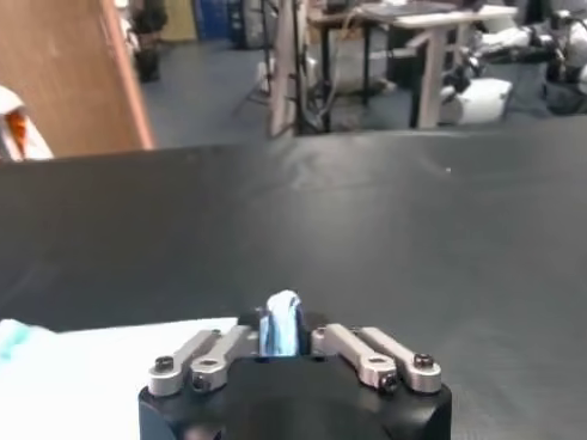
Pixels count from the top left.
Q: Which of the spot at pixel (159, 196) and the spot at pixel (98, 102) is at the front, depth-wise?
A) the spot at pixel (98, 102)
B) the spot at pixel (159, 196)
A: B)
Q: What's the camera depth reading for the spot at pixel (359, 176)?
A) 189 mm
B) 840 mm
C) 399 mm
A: C)
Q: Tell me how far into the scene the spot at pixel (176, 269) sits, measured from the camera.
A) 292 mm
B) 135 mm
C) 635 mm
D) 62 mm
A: A)
